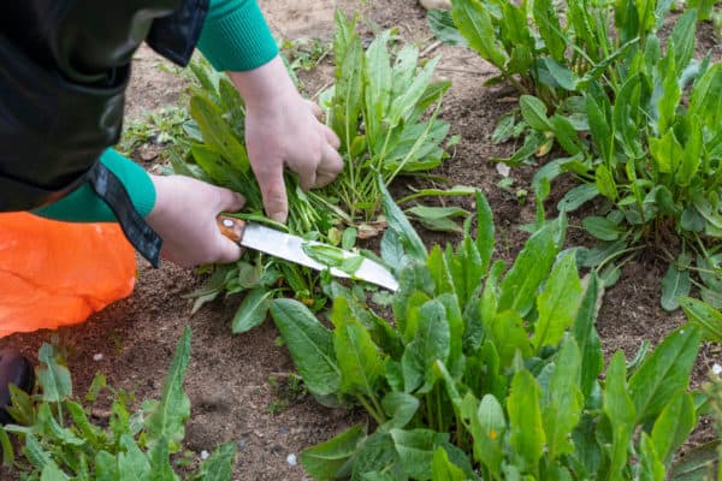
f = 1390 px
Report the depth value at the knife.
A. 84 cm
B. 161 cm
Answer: B
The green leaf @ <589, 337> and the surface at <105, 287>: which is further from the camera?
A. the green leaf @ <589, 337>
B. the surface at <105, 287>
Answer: B
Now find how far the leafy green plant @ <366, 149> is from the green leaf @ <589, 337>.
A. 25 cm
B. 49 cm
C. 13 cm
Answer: B
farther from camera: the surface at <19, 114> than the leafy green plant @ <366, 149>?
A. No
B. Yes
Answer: A
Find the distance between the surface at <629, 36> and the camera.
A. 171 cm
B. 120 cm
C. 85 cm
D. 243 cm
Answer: A
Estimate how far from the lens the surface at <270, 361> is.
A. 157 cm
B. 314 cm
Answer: A
